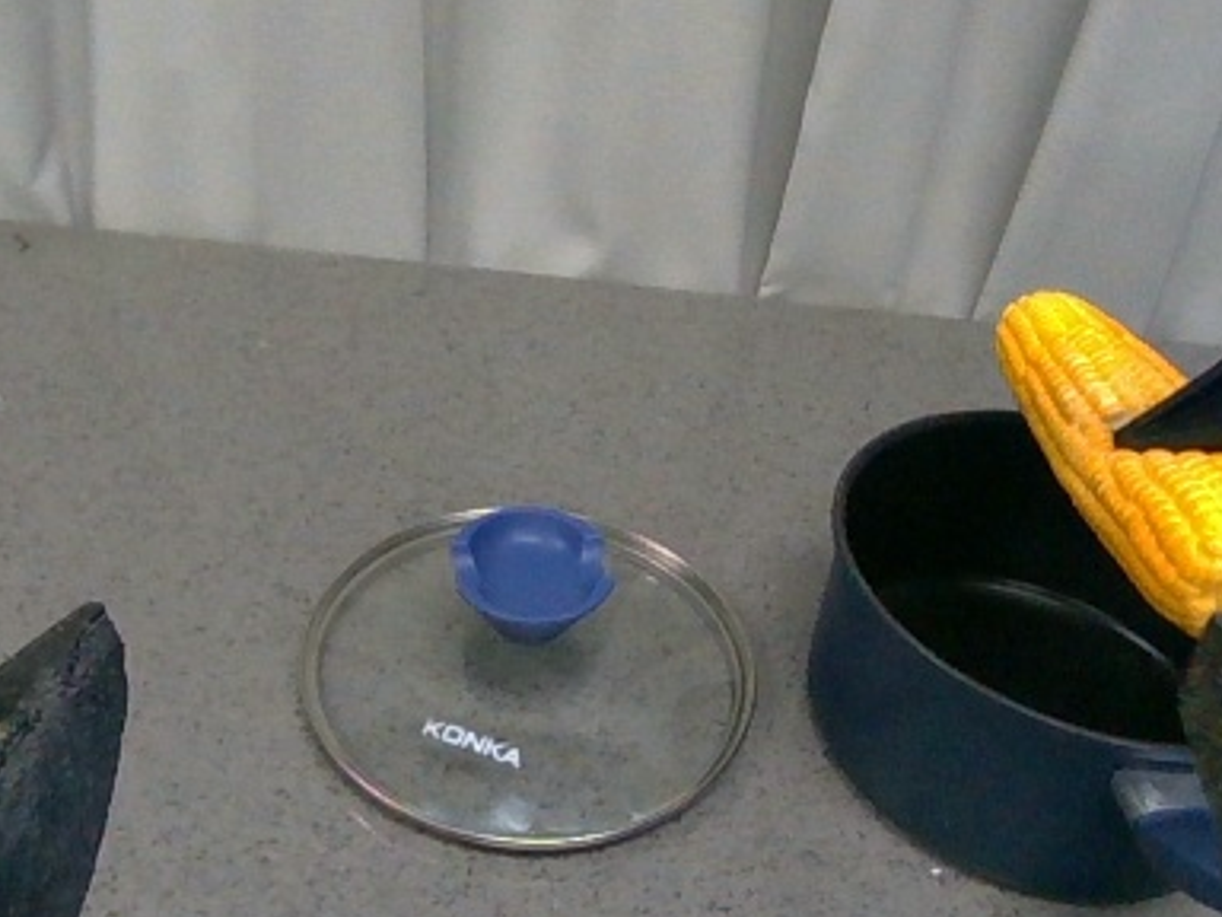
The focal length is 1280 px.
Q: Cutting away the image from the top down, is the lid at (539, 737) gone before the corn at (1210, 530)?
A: no
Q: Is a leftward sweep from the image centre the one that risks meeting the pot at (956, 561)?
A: no
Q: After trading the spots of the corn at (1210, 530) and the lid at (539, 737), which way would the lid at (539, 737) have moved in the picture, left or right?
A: right
